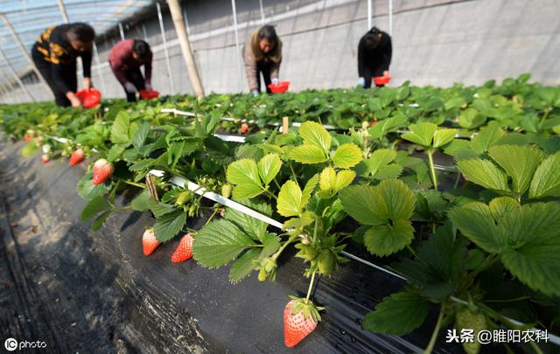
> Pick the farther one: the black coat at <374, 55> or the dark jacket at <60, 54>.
the black coat
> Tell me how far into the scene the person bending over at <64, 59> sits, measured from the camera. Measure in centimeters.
about 415.6 centimeters
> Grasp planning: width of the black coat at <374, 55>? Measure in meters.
about 0.530 meters
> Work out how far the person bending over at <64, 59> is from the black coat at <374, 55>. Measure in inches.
about 164.8 inches
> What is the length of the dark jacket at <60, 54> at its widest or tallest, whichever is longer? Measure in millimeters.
about 779 millimeters
